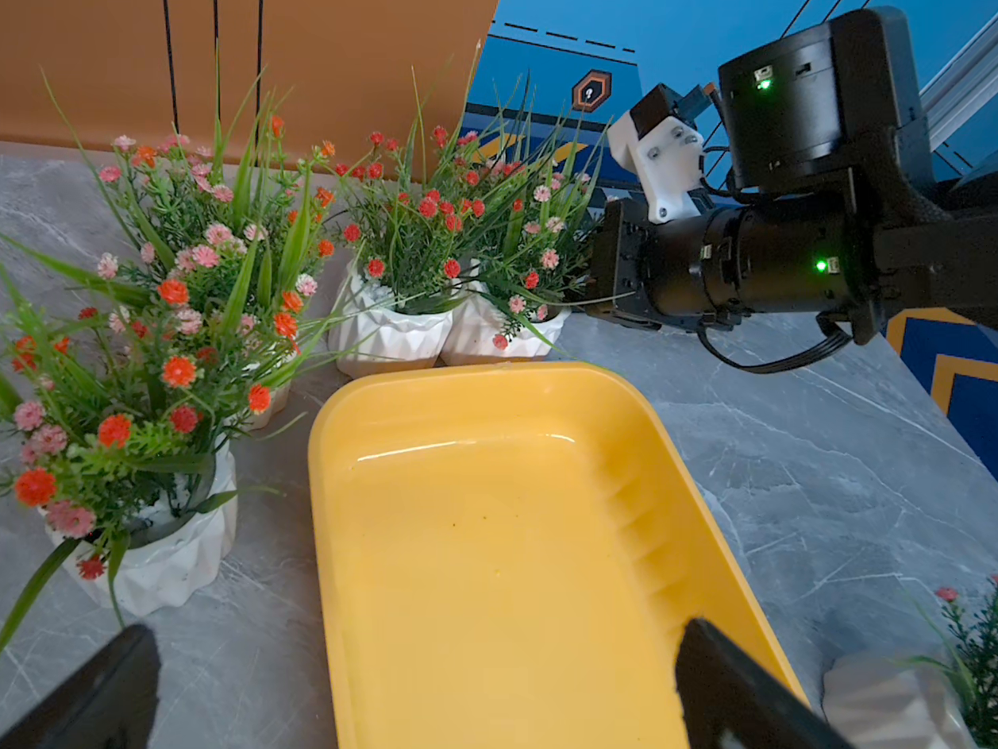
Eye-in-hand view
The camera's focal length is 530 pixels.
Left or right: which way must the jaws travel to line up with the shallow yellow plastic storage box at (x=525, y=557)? right
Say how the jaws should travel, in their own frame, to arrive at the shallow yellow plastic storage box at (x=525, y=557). 0.071 metres right; 0.197 metres down; 0.203 metres forward
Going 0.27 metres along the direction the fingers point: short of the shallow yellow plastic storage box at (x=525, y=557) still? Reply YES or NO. NO
